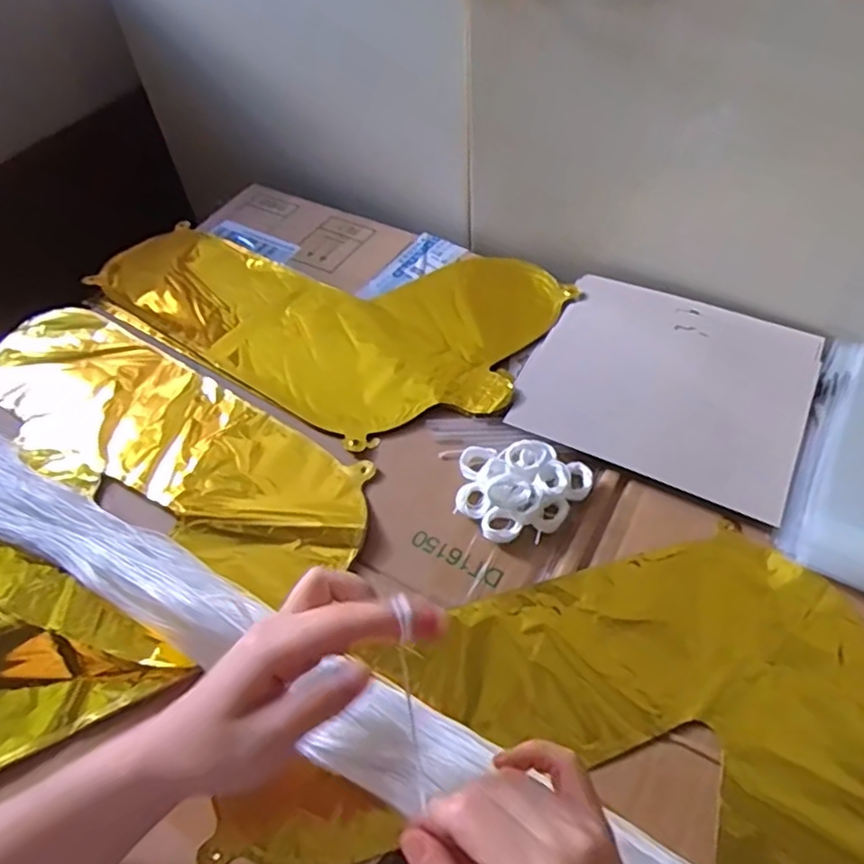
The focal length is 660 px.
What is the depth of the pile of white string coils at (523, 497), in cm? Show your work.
Edges: (457, 491), (590, 491)
True size: about 8.8 cm
Size in pixels = 590 - 457 = 133 px
Depth = focal length * true size / size in pixels = 660 * 8.8 / 133 = 43.7 cm
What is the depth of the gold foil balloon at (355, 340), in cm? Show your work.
Edges: (86, 279), (556, 322)
True size: about 42.1 cm
Size in pixels = sqrt((556 - 86)^2 + (322 - 279)^2) = 472 px
Depth = focal length * true size / size in pixels = 660 * 42.1 / 472 = 58.9 cm
